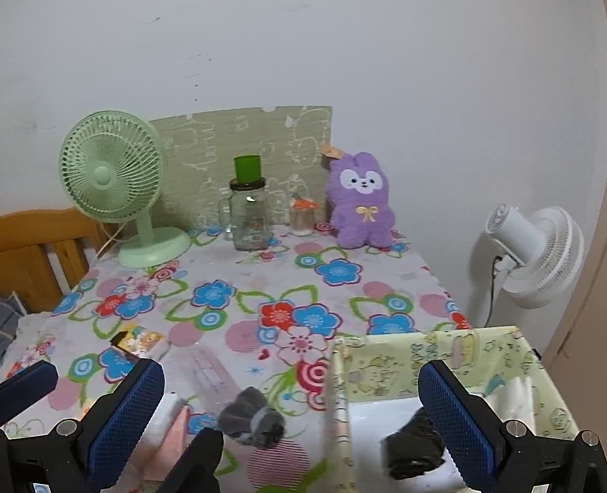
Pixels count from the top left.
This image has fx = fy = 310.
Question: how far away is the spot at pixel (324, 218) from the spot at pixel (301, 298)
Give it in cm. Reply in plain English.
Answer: The estimated distance from the spot at pixel (324, 218) to the spot at pixel (301, 298) is 32.6 centimetres.

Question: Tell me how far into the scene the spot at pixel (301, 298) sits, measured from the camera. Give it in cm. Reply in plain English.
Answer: The picture puts the spot at pixel (301, 298) at a depth of 47.1 centimetres.

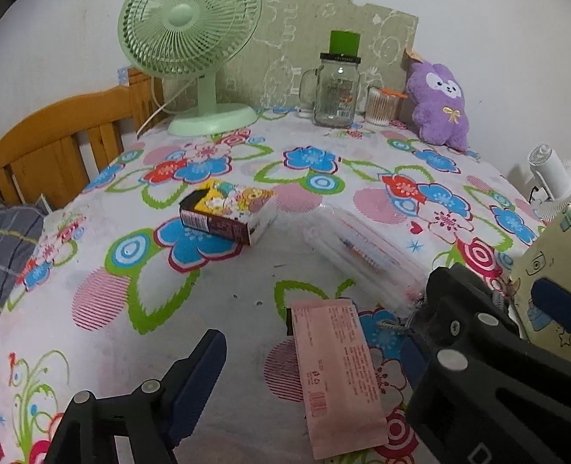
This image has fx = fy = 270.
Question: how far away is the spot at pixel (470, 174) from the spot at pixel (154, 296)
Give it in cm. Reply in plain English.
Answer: The estimated distance from the spot at pixel (470, 174) to the spot at pixel (154, 296) is 46.2 centimetres.

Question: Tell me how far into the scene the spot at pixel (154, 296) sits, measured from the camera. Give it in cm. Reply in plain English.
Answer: The picture puts the spot at pixel (154, 296) at a depth of 16.6 centimetres.

